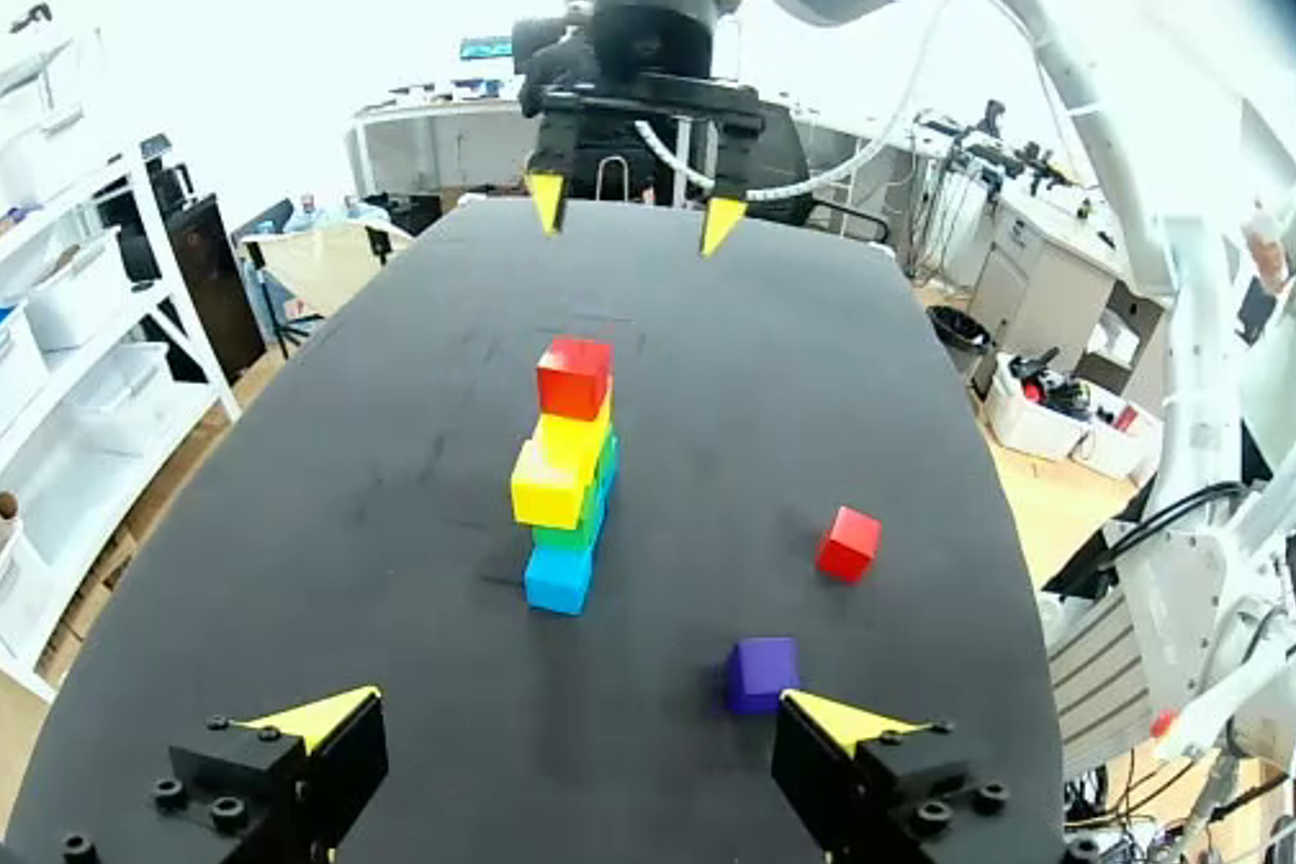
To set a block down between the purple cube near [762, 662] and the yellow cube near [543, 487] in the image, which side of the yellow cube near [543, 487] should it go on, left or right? right
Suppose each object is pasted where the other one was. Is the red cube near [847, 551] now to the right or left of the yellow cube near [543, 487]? left
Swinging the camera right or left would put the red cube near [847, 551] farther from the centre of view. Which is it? left
